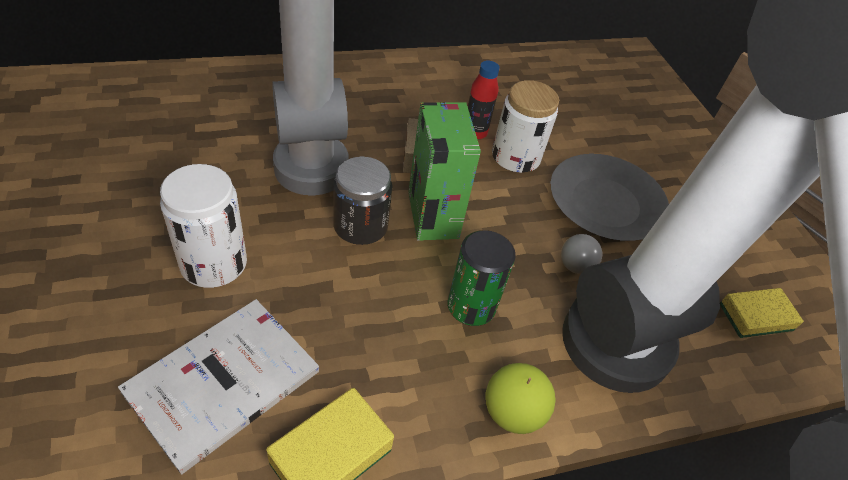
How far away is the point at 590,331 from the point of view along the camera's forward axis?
762 mm

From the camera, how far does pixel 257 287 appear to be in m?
0.816

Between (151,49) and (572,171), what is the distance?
1.934 metres

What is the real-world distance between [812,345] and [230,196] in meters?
0.796

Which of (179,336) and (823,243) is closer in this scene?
(179,336)

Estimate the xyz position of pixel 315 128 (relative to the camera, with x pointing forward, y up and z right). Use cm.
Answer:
(85.0, 15.2, -14.8)

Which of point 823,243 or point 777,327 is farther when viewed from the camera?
point 823,243

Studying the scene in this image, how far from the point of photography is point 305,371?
732 mm

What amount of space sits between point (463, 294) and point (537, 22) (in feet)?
7.629

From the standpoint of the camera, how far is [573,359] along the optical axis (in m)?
0.791

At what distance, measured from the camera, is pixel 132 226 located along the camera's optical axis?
85.7 centimetres

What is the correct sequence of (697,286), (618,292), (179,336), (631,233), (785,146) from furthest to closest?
(631,233) → (179,336) → (618,292) → (697,286) → (785,146)

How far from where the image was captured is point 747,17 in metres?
3.059

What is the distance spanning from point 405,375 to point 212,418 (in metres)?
0.224

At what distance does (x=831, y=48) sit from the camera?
0.413 metres

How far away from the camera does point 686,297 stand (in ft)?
2.169

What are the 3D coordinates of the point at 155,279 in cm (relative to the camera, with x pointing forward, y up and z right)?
(80.6, -5.1, -34.6)
